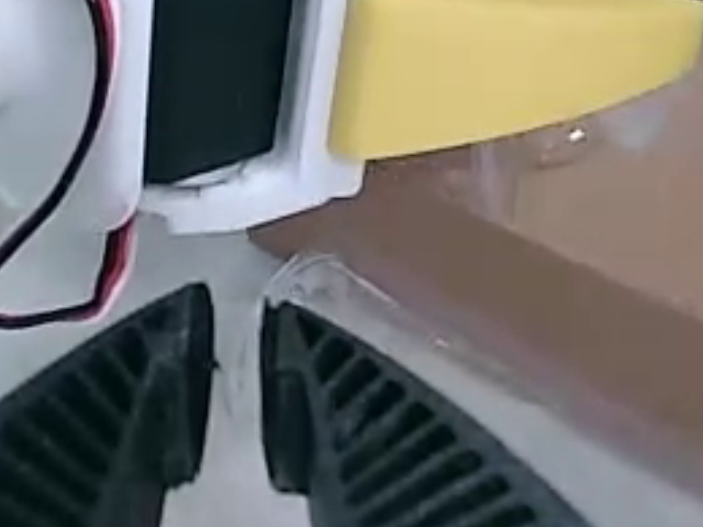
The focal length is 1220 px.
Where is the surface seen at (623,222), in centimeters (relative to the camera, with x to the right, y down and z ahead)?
(6.7, -1.0, 30.6)

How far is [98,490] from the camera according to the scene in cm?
10.6

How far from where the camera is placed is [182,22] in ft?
0.529

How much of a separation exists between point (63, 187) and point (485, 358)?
12.5 cm

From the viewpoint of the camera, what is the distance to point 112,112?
158mm

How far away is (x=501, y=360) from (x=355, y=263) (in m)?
0.038

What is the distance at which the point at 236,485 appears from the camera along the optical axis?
252 mm

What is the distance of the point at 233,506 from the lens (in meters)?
0.248

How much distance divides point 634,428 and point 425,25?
108 mm

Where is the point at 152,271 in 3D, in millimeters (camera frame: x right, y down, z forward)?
(-48, 2, 293)

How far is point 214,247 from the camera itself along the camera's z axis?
0.296 meters

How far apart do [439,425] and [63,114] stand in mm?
77

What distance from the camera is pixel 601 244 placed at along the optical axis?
30.2 centimetres

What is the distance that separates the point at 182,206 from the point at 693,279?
0.157 meters

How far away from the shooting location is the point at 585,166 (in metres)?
0.317

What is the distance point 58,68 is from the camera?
0.527ft

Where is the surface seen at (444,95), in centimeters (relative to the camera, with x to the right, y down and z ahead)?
(1.5, -2.6, 19.0)
